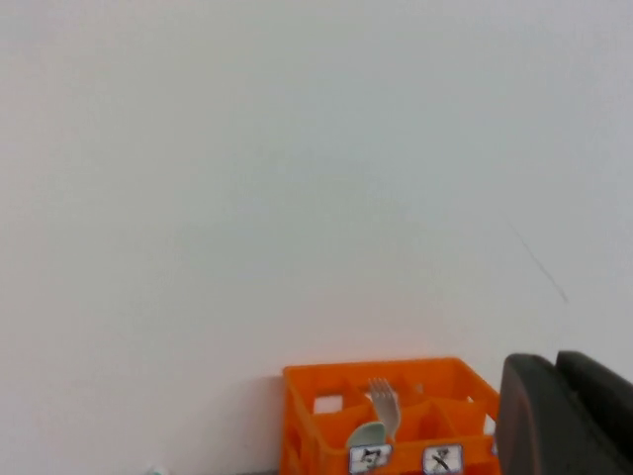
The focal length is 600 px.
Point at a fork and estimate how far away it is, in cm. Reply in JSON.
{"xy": [383, 404], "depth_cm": 54.6}
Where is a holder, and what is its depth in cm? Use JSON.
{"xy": [326, 435], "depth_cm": 52.7}
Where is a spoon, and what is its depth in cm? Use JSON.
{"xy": [366, 435], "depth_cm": 50.0}
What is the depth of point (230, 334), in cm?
57.6
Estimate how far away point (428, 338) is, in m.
0.645
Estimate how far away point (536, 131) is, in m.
0.610
